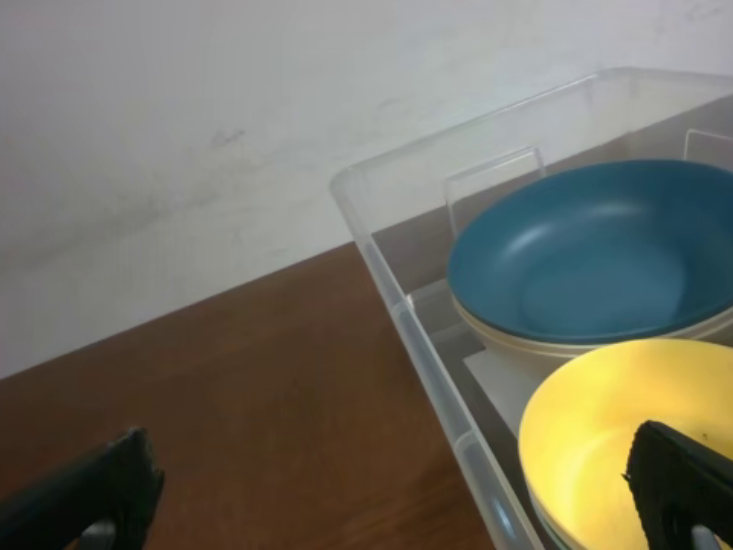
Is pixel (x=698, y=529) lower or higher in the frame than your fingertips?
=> Lower
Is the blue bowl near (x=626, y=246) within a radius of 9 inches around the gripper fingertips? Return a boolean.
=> False
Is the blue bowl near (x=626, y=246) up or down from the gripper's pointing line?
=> Down
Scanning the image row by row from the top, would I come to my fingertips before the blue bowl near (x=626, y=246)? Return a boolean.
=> False
